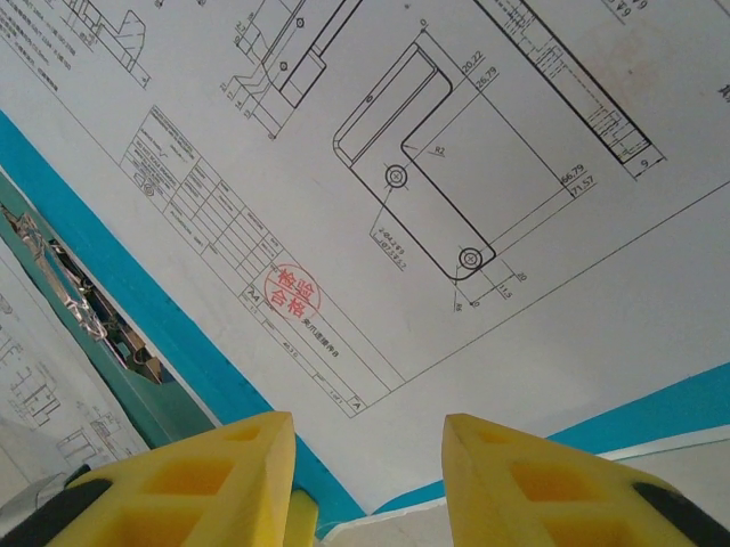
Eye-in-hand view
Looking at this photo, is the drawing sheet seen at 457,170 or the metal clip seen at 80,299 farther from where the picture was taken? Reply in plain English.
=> In this photo, of the drawing sheet seen at 457,170 and the metal clip seen at 80,299, the more distant one is the metal clip.
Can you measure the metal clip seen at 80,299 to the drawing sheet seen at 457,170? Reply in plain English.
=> Between the metal clip seen at 80,299 and the drawing sheet seen at 457,170, the distance is 0.217 metres.
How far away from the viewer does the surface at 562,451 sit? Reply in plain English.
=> The distance between the lens and the surface at 562,451 is 0.073 metres.
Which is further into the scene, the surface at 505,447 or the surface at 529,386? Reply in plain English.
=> Given the surface at 505,447 and the surface at 529,386, the farther one from the lens is the surface at 529,386.
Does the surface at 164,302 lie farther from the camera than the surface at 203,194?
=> yep
